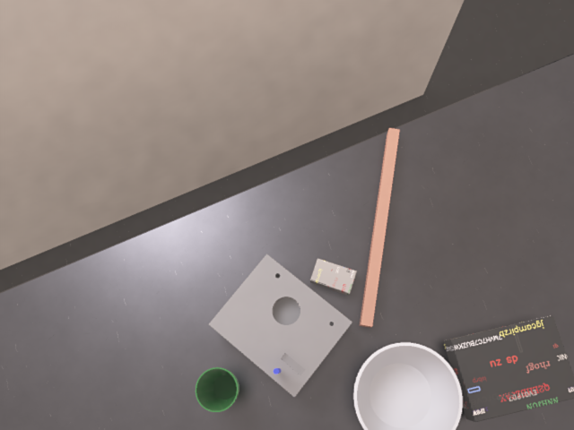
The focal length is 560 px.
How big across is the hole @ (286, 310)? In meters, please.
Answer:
0.035
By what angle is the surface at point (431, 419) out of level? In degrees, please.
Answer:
58
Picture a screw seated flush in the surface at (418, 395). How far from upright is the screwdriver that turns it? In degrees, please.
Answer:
0
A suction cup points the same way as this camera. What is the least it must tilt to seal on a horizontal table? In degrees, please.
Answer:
15
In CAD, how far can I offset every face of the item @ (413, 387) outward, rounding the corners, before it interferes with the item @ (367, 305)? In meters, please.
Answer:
0.035
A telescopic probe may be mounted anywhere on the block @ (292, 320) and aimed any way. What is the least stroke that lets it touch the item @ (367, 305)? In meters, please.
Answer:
0.013
